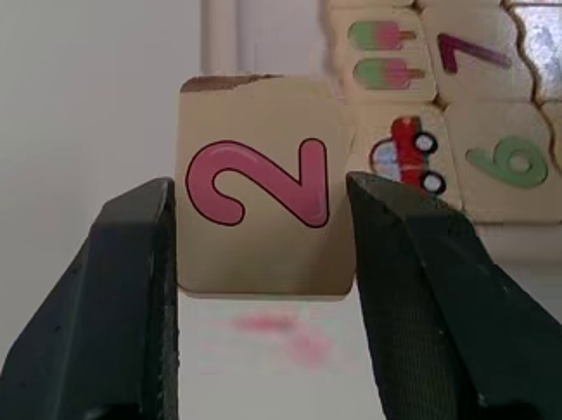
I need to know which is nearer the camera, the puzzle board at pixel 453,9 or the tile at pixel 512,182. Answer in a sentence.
The tile sits closer.
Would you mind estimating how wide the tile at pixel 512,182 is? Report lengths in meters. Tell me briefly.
Probably around 0.027 m.
